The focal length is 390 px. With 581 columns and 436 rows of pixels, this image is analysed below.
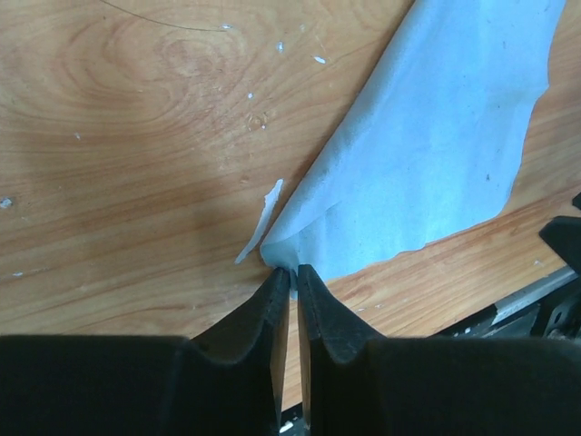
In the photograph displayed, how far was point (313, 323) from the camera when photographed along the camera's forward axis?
8.9 cm

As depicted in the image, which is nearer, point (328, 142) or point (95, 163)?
point (95, 163)

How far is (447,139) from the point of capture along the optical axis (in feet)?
0.53

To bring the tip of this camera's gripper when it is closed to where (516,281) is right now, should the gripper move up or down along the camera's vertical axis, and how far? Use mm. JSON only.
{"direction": "down", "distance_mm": 20}

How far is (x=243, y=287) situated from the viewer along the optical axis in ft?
0.48

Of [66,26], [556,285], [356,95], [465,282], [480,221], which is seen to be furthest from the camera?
[556,285]

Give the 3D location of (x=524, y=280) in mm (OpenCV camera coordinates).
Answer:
(153, 41, 253)

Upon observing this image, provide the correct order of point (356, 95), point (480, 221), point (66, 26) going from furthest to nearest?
1. point (480, 221)
2. point (356, 95)
3. point (66, 26)

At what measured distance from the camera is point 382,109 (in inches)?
5.38

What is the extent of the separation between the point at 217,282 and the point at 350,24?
3.78 inches

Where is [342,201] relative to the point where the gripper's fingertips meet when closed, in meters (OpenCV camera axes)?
(0.020, -0.026, 0.000)

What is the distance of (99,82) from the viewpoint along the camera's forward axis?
0.318 ft

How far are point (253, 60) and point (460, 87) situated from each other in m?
0.09

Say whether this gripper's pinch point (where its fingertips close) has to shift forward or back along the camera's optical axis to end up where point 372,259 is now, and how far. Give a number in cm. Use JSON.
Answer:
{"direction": "forward", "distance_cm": 2.3}

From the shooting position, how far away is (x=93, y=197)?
10.8 cm

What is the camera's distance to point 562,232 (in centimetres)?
17.0

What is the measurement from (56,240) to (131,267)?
0.90 inches

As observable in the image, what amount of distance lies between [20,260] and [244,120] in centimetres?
7.4

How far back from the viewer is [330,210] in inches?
5.83

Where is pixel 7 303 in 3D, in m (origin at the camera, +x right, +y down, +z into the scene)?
(-0.080, 0.024, 0.110)

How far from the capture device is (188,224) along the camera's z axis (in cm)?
12.5

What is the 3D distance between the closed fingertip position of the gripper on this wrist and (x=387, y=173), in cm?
5.4

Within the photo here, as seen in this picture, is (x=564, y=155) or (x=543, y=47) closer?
(x=543, y=47)

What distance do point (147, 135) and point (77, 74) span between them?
0.02 m

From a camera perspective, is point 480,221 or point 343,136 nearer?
point 343,136

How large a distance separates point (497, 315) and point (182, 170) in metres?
0.24

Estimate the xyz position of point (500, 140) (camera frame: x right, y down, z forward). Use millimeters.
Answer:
(96, -35, 177)
